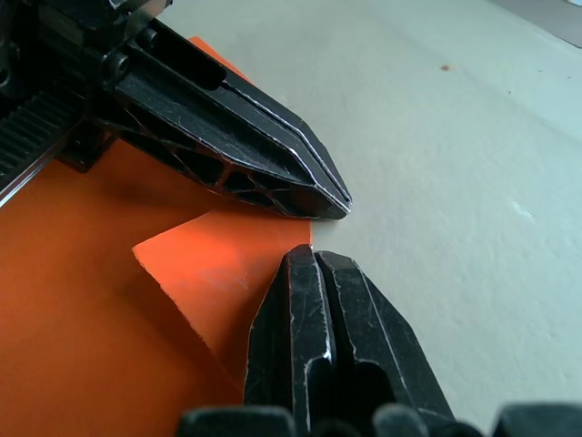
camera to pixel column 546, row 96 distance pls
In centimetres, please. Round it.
15
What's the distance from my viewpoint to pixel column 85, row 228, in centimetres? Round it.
11
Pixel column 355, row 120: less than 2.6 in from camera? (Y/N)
N.
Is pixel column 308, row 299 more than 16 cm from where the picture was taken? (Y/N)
N.
